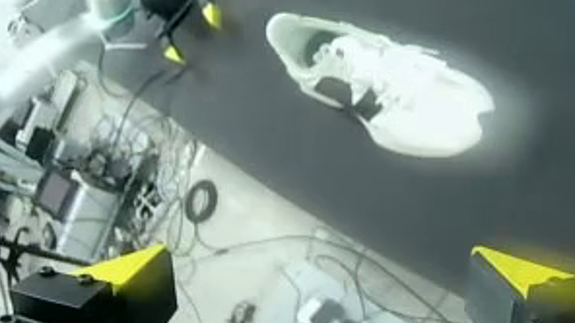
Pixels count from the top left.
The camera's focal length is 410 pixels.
**Question:** If the robot grabbed at the view's centre and missed the shoe, which way should the next attempt move, right or left?
**Answer:** Right.

**Question:** Which half, top or bottom, does the shoe occupy after the frame is given a three-quarter turn anticlockwise?
**Answer:** Bottom.

